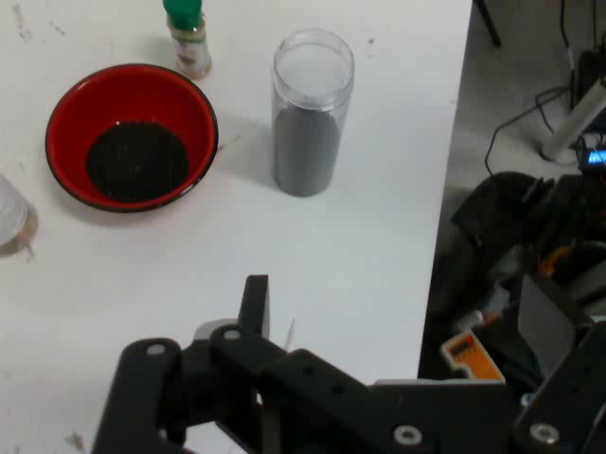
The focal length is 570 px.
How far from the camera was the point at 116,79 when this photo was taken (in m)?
0.565

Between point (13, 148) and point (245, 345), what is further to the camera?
point (13, 148)

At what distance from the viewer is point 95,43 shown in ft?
2.093

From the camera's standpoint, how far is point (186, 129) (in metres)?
0.590

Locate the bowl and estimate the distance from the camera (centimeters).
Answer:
(197, 109), 55.7 centimeters

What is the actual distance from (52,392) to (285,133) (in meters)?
0.305

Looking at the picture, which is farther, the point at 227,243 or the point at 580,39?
the point at 580,39

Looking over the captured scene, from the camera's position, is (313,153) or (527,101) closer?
(313,153)

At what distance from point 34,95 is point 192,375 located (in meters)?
0.572

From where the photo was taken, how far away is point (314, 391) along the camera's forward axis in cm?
10.7

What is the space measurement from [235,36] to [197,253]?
263mm

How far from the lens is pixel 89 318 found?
21.01 inches

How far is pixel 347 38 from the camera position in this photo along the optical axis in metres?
0.667

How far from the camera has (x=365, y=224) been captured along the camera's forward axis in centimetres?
58.5

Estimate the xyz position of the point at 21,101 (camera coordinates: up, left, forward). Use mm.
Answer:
(130, 295, 606)

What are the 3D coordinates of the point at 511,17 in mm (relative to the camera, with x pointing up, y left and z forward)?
(557, -555, 1542)

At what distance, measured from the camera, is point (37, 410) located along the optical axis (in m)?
0.502

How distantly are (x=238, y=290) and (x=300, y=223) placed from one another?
0.093 meters

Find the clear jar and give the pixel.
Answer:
(308,132)
